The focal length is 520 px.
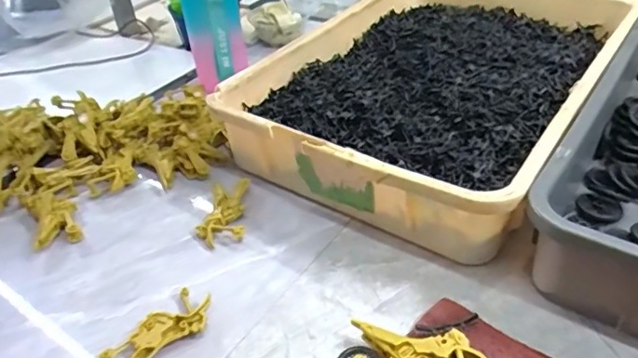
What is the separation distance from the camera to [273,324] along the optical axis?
0.452 metres

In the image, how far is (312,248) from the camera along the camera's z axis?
1.711ft

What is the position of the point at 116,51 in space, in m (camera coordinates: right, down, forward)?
(-0.367, -0.232, 0.928)

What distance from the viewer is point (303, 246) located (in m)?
0.526

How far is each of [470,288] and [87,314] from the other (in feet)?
1.152

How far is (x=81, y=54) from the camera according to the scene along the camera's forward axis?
37.65 inches

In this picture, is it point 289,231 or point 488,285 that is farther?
point 289,231

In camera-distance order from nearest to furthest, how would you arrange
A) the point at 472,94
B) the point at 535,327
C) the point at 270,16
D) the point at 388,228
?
the point at 535,327, the point at 388,228, the point at 472,94, the point at 270,16

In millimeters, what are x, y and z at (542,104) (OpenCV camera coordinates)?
(258, -86, 604)

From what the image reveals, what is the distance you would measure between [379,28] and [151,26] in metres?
0.518

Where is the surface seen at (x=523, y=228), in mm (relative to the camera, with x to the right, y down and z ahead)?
(193, 46, 493)

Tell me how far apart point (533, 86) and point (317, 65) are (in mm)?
269

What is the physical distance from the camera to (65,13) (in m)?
0.996

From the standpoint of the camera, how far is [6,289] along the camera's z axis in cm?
50.6

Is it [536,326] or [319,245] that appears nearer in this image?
[536,326]

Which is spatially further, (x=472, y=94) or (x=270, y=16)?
(x=270, y=16)

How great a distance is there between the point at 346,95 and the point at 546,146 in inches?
9.33

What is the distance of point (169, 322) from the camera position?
449 mm

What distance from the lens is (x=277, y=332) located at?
445 millimetres

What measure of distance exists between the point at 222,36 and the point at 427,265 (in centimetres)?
42.6

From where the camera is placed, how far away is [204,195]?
0.592m

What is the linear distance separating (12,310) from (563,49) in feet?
2.365

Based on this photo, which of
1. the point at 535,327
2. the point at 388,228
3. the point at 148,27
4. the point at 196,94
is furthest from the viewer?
the point at 148,27
